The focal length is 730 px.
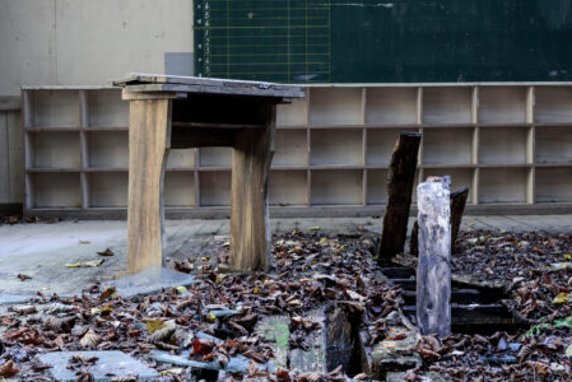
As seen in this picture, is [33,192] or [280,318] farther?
[33,192]

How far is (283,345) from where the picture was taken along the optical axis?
7.88ft

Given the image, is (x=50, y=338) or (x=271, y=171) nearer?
(x=50, y=338)

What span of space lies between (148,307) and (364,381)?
3.81 ft

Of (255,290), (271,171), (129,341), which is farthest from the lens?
(271,171)

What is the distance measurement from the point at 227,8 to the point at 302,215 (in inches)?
83.5

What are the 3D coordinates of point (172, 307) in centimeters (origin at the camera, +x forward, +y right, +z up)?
(287, -43, -45)

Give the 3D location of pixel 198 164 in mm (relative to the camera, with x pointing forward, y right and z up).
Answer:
(6845, -811, 245)

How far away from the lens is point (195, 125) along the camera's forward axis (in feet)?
11.3

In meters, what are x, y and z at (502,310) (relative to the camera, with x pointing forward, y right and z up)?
(3.03, 0.92, -0.50)

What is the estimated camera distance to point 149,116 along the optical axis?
3.35 m

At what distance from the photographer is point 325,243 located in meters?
4.78

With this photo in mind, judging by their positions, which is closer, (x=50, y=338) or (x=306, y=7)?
(x=50, y=338)

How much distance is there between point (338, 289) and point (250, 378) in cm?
123

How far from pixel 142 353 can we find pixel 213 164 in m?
4.77

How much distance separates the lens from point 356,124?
22.6ft

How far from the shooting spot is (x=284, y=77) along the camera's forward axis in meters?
6.98

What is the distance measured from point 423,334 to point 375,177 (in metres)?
4.52

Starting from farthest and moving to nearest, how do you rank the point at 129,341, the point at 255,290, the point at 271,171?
the point at 271,171
the point at 255,290
the point at 129,341

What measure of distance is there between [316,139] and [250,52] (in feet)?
3.42

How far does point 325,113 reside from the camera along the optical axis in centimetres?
702

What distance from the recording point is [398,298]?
10.1 ft

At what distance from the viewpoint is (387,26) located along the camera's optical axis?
6.91 metres
